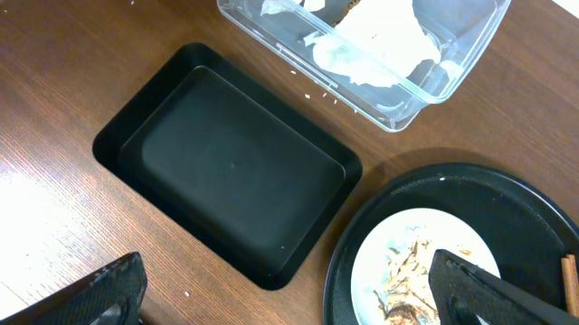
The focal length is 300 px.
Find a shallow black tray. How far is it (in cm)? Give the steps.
Location: (248, 175)
Endpoints: (138, 93), (322, 231)
Size in the image = √((322 - 138)² + (231 - 93)²) = 230 px
True size ≈ 27.8 cm
Depth = focal length × true size / size in the image = 300 × 27.8 / 230 = 36.3 cm
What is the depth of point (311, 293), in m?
0.351
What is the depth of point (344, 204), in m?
0.377
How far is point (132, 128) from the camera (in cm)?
36.7
